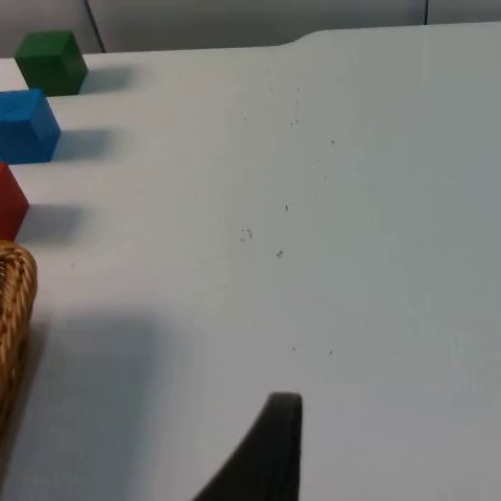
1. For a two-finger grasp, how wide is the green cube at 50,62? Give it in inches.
About 3 inches.
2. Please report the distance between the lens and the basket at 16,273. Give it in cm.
About 43 centimetres.
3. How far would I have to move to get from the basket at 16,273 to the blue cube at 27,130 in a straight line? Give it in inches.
About 9 inches.
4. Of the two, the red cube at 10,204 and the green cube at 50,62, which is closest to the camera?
The red cube.
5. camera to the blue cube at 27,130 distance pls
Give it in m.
About 0.59 metres.
